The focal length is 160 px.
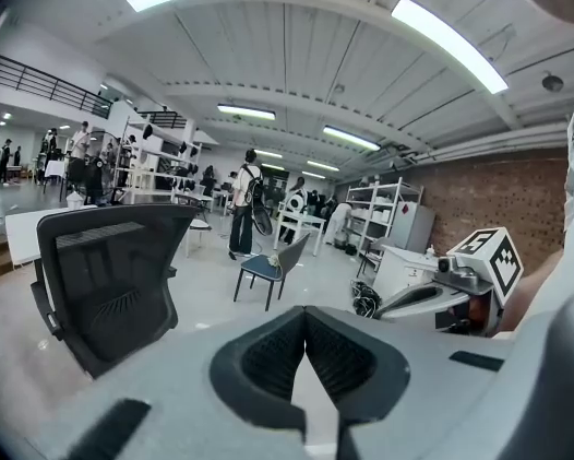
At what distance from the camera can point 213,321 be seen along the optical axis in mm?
1207

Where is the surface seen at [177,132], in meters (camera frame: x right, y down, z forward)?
(-4.411, -3.792, 5.362)

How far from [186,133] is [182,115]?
1.993 ft

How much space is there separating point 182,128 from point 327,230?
6.663 metres

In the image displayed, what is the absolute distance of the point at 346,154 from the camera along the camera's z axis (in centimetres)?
438.0

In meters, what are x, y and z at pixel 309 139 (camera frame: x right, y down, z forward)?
(0.607, -2.581, 4.285)

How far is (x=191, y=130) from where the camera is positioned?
3.818 meters

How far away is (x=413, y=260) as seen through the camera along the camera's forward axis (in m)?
1.566

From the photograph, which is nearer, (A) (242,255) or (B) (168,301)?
(B) (168,301)

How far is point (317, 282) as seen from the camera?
2276 millimetres

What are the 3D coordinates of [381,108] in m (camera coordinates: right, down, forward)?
(1.548, -2.039, 2.110)

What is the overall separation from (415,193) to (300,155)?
331.0cm

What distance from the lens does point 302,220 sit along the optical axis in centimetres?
293.5

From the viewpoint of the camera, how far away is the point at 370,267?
316.1cm

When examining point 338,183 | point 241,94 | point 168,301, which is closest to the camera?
point 168,301

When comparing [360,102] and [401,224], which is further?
[401,224]

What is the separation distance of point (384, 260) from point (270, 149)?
4413 millimetres

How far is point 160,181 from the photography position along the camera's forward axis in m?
4.507

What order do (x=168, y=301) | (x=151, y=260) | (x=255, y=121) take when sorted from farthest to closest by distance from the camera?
(x=255, y=121), (x=168, y=301), (x=151, y=260)

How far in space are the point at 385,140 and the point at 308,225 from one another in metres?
2.635

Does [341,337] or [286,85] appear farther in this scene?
[286,85]

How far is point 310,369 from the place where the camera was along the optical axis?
94.5cm

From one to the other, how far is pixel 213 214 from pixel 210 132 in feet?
8.189
